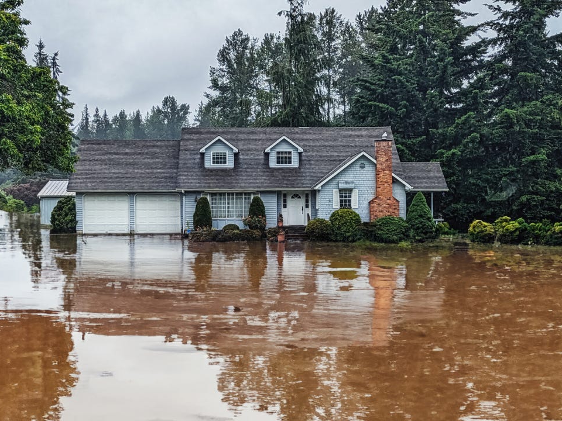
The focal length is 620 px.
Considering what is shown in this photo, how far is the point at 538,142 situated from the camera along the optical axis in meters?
39.9

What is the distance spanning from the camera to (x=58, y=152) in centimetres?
2195

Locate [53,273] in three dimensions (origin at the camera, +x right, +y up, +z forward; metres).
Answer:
(-7.02, -1.96, 18.66)

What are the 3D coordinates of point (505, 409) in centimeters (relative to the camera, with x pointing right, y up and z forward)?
(281, -250, 788)

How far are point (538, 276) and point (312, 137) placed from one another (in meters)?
20.5

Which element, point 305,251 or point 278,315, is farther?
point 305,251

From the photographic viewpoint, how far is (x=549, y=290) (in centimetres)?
1668

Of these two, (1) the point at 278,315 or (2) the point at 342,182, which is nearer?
(1) the point at 278,315

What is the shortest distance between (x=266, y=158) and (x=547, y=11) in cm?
2098

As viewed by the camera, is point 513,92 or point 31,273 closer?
point 31,273

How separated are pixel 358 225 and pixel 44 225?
2339cm

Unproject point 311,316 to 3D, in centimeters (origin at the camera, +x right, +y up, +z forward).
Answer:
(63, -224, 1302)

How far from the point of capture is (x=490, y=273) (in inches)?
782

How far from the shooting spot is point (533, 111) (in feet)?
129

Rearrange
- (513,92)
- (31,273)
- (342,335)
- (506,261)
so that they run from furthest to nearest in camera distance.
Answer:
(513,92) > (506,261) > (31,273) > (342,335)

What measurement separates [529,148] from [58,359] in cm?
3571

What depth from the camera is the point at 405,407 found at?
25.9 feet

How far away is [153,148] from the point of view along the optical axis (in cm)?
3759

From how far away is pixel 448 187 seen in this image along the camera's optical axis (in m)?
40.2

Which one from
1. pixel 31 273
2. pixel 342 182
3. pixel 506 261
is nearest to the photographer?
pixel 31 273

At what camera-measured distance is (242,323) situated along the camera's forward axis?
12304 millimetres

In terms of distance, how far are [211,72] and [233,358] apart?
5997 cm

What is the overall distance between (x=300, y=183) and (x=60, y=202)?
47.6ft
